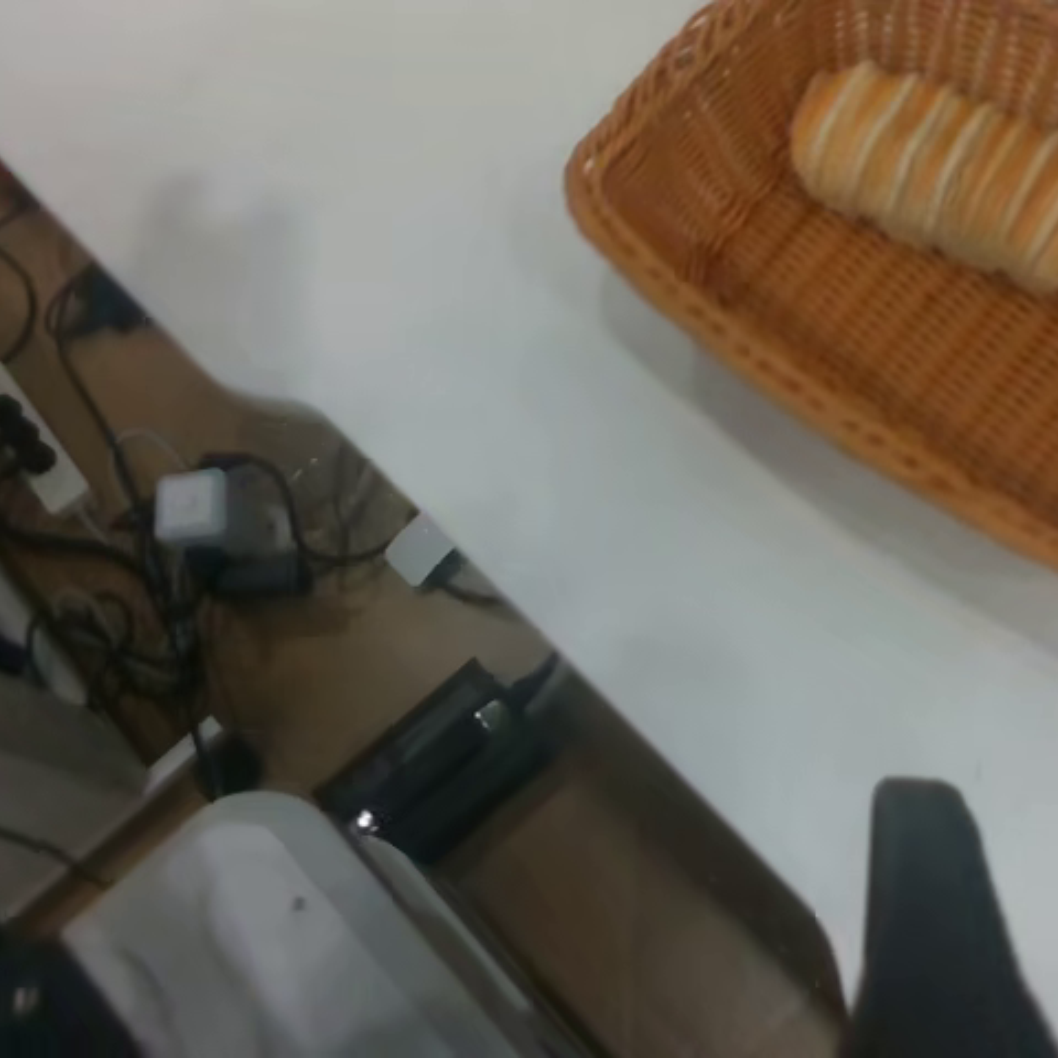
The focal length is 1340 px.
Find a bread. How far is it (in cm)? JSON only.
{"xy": [962, 177], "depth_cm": 54.4}
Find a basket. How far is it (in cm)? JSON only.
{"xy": [851, 419], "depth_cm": 48.0}
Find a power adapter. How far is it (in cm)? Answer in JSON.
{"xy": [212, 512], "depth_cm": 142.4}
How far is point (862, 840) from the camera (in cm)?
50.8
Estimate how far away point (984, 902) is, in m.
0.101
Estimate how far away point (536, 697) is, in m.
1.445
